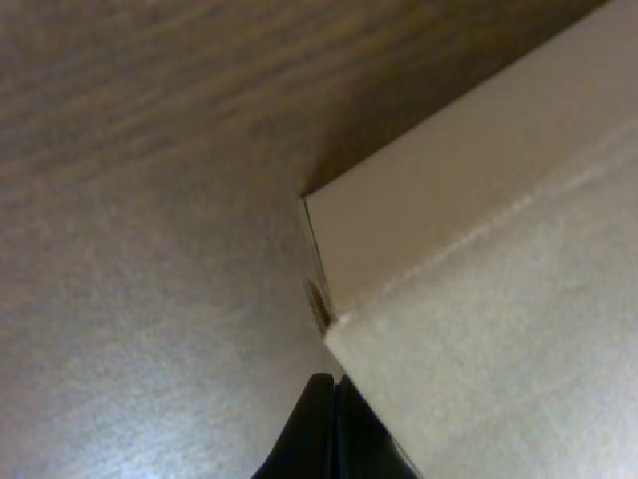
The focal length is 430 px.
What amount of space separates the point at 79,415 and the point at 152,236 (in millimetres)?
82

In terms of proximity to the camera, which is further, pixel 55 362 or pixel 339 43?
pixel 55 362

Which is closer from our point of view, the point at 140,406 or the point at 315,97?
the point at 315,97

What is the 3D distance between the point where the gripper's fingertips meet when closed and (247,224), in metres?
0.08

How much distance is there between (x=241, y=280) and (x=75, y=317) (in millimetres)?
64

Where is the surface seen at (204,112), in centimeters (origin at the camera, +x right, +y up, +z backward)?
(-3.9, 4.3, -15.0)

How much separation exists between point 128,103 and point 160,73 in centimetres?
1.5

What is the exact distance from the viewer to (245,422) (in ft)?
0.60

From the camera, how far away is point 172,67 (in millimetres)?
145

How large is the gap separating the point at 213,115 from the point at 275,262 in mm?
57

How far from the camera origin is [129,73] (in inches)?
5.70

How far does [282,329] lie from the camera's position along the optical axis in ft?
0.57

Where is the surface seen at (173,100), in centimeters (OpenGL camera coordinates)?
(-4.9, 4.7, -14.8)

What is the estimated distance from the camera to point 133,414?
179 mm

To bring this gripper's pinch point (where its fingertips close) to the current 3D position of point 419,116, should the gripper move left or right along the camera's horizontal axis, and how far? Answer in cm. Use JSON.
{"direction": "right", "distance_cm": 3.2}

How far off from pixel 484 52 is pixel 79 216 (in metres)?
0.15

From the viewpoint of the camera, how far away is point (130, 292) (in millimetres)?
165

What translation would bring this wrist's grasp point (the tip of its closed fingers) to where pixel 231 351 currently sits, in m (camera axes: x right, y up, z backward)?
(-0.039, -0.011, -0.079)

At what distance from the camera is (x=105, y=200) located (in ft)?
0.51

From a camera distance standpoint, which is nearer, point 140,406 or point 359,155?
point 359,155

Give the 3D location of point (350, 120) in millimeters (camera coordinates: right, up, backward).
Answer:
(11, 42, -153)

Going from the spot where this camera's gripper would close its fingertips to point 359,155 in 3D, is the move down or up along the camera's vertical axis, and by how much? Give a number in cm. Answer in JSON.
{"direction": "up", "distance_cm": 6.5}

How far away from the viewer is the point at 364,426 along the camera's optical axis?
68 millimetres

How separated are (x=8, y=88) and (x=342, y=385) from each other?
143 millimetres

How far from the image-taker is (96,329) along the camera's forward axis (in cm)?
16.8
